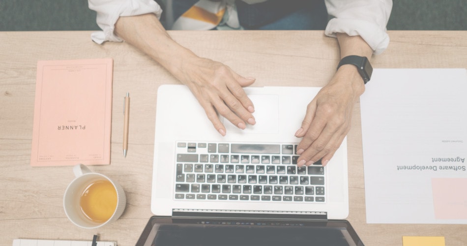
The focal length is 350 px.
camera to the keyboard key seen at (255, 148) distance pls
Approximately 0.634 m
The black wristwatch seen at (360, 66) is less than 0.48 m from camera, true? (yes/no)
No
